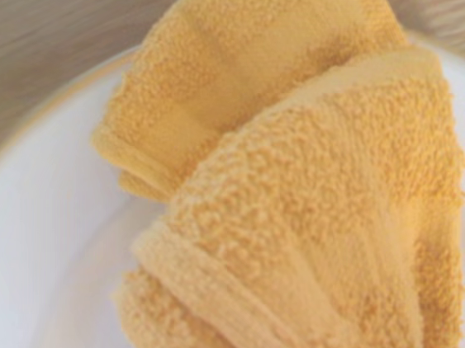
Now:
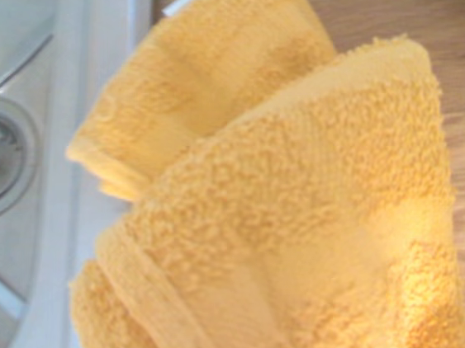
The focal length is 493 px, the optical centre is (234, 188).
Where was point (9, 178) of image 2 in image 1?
out of view
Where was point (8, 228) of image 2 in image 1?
out of view
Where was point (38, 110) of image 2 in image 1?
out of view
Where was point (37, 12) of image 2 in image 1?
out of view
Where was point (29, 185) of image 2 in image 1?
out of view
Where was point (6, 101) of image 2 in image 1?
out of view
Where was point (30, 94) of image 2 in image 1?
out of view
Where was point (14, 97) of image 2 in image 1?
out of view
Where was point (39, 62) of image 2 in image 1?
out of view
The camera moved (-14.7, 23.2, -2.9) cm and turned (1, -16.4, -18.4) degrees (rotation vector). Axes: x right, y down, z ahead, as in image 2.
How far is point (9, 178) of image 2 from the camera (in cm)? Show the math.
Match in image 1: out of view, so can't triangulate
Depth: about 43.4 cm
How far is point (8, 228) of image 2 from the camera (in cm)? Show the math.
Match in image 1: out of view, so can't triangulate
Depth: about 42.5 cm
